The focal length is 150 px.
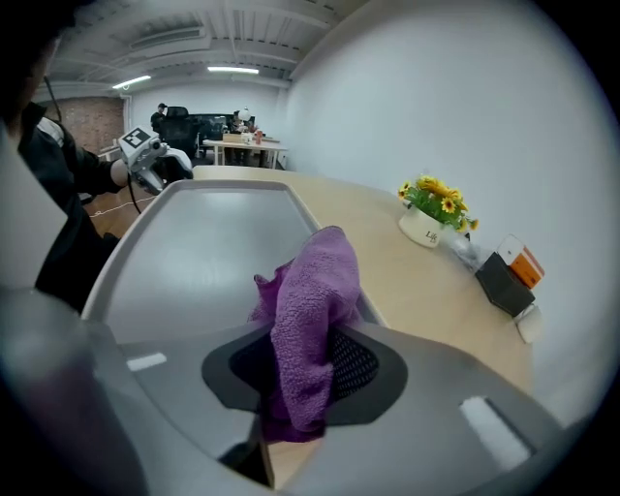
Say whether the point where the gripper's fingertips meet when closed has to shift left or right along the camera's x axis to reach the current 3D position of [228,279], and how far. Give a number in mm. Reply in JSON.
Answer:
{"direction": "left", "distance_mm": 72}

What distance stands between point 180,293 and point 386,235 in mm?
373

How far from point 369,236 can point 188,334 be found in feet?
1.04

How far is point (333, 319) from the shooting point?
0.285 ft

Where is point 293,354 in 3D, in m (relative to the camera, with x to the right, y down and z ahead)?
(-0.009, 0.059, 0.069)

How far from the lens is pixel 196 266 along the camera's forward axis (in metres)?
0.13

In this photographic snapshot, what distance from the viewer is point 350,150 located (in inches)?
44.68

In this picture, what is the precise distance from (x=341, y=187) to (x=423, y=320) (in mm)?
508

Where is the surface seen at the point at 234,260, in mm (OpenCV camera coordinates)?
(-82, 16, 152)

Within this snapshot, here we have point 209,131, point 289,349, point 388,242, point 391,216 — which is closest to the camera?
point 289,349

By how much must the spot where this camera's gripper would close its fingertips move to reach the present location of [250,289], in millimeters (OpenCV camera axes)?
(-48, -12, 23)

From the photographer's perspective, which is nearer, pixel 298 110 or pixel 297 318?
pixel 297 318

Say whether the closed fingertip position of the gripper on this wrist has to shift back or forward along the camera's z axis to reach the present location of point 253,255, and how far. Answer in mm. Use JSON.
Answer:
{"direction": "forward", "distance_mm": 57}

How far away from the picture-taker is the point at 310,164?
6.344ft

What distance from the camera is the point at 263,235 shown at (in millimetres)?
194

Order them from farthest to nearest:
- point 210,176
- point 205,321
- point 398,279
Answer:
point 210,176 → point 398,279 → point 205,321

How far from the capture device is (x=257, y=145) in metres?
1.26

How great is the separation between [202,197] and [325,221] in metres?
0.25

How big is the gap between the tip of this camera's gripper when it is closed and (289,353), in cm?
3.8

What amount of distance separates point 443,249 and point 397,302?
0.36 m

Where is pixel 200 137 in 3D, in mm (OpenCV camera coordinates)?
(-3221, -3226, 3128)

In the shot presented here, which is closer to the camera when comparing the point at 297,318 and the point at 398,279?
the point at 297,318

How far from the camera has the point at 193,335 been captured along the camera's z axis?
0.278 feet

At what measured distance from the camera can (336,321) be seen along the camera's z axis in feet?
0.28

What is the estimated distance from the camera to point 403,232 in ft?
1.18

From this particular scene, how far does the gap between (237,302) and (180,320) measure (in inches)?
2.04

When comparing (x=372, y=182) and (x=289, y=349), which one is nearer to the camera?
(x=289, y=349)
